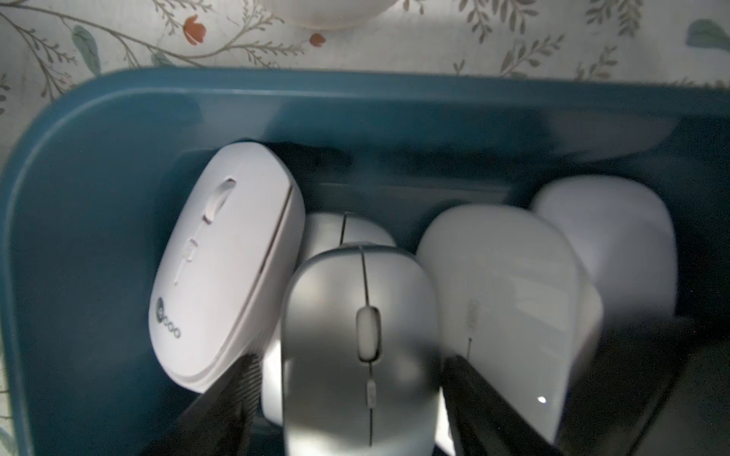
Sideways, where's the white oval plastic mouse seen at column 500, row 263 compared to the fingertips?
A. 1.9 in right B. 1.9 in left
A. 1.9 in right
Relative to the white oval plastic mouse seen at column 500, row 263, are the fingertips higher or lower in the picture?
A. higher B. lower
B. lower
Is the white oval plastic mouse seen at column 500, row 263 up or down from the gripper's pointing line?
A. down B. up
B. up
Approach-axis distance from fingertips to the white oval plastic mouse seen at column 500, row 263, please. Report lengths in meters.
0.010 m.
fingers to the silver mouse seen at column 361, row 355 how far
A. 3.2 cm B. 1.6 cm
B. 1.6 cm
